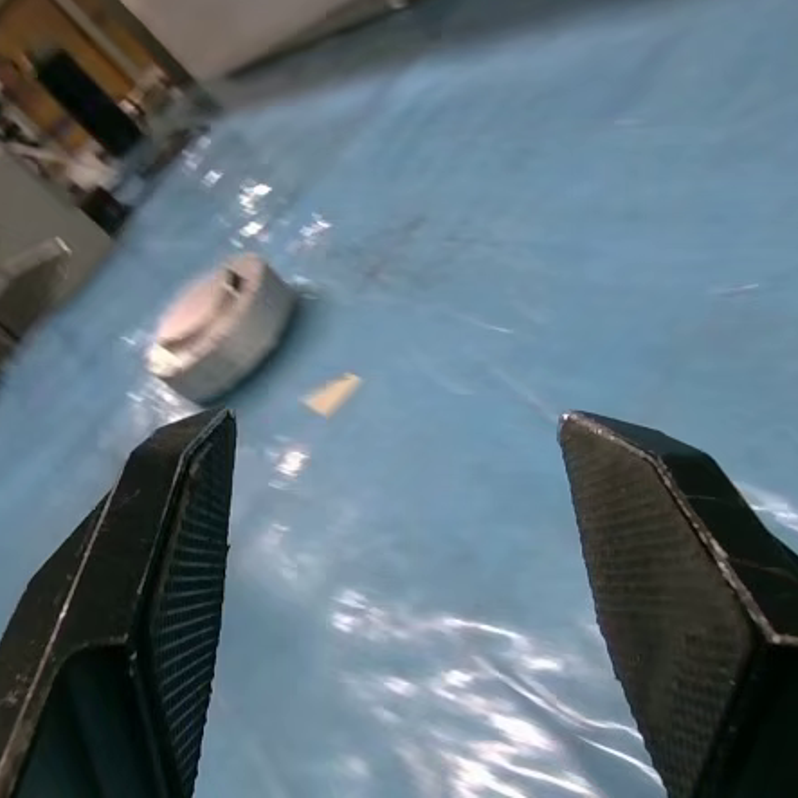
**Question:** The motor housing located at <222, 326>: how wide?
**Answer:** Around 87 mm.

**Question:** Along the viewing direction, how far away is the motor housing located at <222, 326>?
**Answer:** Around 387 mm.

